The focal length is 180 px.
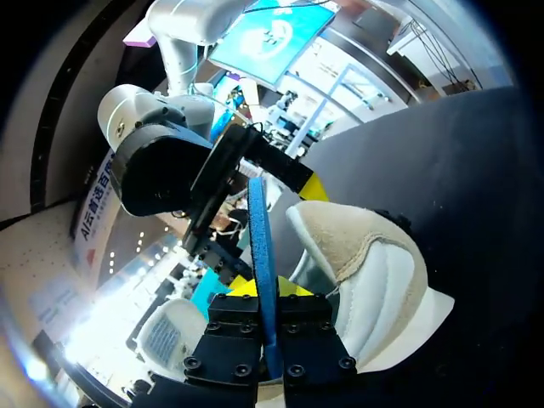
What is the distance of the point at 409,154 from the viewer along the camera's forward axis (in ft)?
0.594

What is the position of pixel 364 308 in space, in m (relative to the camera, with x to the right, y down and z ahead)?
(0.042, 0.045, 0.064)

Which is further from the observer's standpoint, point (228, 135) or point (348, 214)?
point (228, 135)

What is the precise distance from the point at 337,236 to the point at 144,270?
703.4 cm

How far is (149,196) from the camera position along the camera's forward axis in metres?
0.105

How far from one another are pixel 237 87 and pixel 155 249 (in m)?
6.533

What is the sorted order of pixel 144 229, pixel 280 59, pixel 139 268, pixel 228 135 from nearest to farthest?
pixel 228 135, pixel 280 59, pixel 139 268, pixel 144 229

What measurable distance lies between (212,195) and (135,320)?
609.7 cm

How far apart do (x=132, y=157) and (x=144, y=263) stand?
7031 millimetres

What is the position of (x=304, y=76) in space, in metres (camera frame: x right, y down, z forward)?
(0.721, -2.788, 3.032)

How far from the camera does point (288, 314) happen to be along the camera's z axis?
7.0 cm

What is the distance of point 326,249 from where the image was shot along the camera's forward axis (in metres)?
0.075

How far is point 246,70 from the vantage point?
3.674 ft

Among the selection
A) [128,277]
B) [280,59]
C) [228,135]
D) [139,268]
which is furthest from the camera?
[139,268]

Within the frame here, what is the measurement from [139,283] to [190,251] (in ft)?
21.932

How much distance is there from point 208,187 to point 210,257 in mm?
67

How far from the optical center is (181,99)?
24.1 cm

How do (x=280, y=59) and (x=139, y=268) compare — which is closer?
(x=280, y=59)

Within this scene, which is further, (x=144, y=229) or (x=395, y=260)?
(x=144, y=229)

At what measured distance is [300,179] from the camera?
0.126 m

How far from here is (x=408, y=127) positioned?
0.200m

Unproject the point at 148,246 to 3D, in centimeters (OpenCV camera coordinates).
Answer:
(-454.4, 140.6, 546.0)

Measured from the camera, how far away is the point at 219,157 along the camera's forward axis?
0.441 feet
